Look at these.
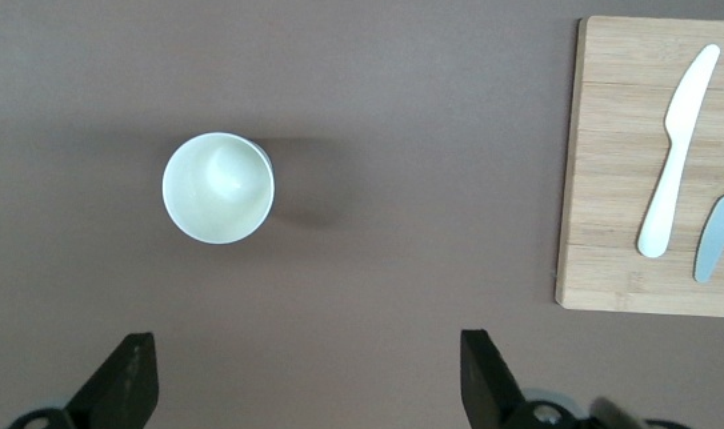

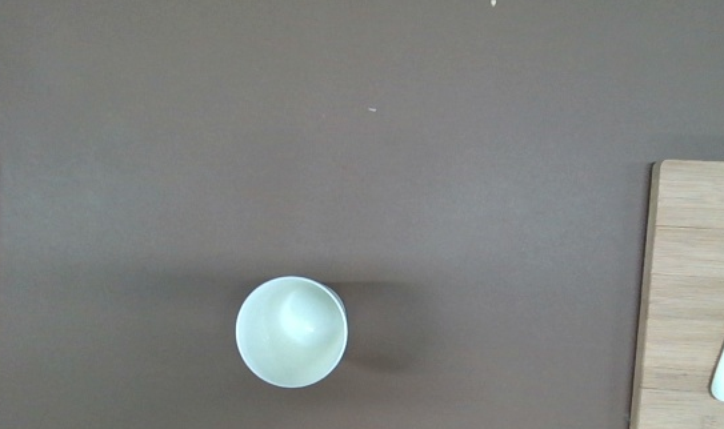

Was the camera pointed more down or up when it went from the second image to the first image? down
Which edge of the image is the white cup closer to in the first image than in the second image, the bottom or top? top
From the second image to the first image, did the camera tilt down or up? down
